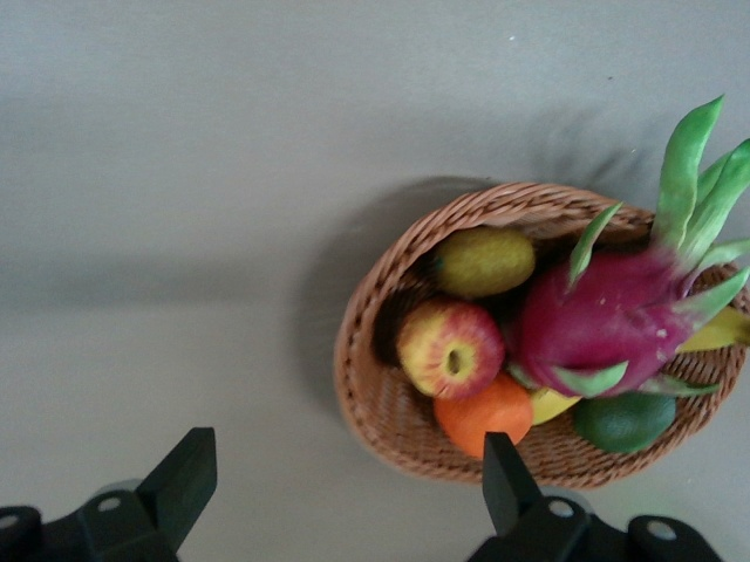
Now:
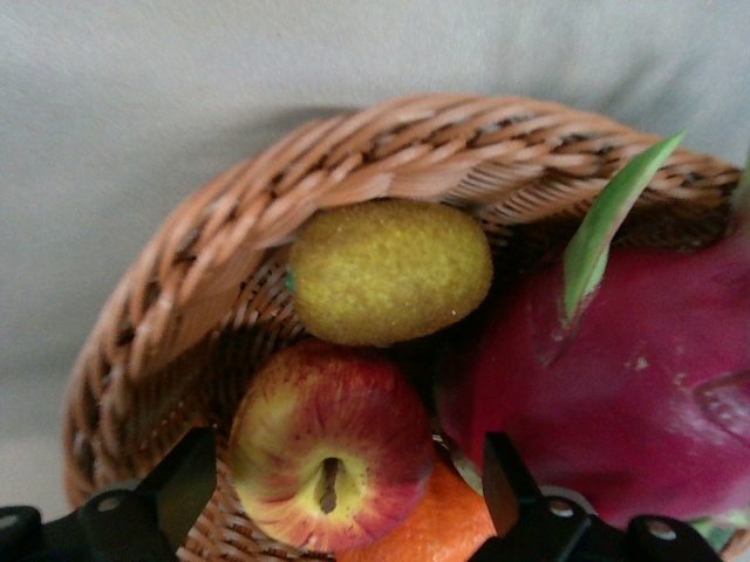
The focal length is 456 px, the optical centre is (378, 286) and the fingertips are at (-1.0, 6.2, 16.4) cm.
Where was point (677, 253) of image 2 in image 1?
[623, 254]
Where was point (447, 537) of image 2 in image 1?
[505, 403]
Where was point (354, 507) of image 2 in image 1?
[465, 374]
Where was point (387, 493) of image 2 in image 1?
[482, 366]
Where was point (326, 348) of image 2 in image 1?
[452, 297]
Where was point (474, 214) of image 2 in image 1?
[523, 233]
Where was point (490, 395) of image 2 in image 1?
[532, 321]
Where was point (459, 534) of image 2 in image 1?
[512, 402]
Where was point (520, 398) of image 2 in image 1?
[547, 320]
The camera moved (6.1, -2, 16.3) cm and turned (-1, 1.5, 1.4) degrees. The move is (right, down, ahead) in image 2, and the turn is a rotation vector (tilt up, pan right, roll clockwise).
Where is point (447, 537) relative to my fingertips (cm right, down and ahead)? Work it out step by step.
In image 1: (505, 403)
Lens distortion: small
Without the rotation = (505, 403) rotated by (1, -1.5, -1.4) degrees = (494, 391)
Shift in y = 391 - 537 = -146 px
Pixels from centre = 391 - 286 = 105 px
Depth = (focal length * move down - pixels from centre * move ahead) / shift = (456 * (-2) - 105 * 16.3) / (-146) = (-912 - 1711.5) / (-146) = -2623.5 / (-146) = 18.0 cm
Right of the camera = (x - centre x) * depth / focal length = (447 - 378) * 18.0 / 456 = 2.7 cm
Down from the camera = (y - centre y) * depth / focal length = (537 - 286) * 18.0 / 456 = 9.9 cm
Offset = (right, down, depth) - fingertips = (2.7, 9.9, 18.0) - (-1.0, 6.2, 16.4) = (3.7, 3.7, 1.6) cm
Between the fingers? no
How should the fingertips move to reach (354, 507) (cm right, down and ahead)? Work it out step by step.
In image 1: (465, 374)
Lens distortion: small
Without the rotation = (465, 374) rotated by (1, -1.5, -1.4) degrees = (454, 363)
Shift in y = 363 - 507 = -144 px
Pixels from centre = 363 - 286 = 77 px
Depth = (focal length * move down - pixels from centre * move ahead) / shift = (456 * (-2) - 77 * 16.3) / (-144) = (-912 - 1255.1) / (-144) = -2167.1 / (-144) = 15.0 cm
Right of the camera = (x - centre x) * depth / focal length = (354 - 378) * 15.0 / 456 = -0.8 cm
Down from the camera = (y - centre y) * depth / focal length = (507 - 286) * 15.0 / 456 = 7.3 cm
Offset = (right, down, depth) - fingertips = (-0.8, 7.3, 15.0) - (-1.0, 6.2, 16.4) = (0.2, 1.1, -1.4) cm
Between the fingers? maybe
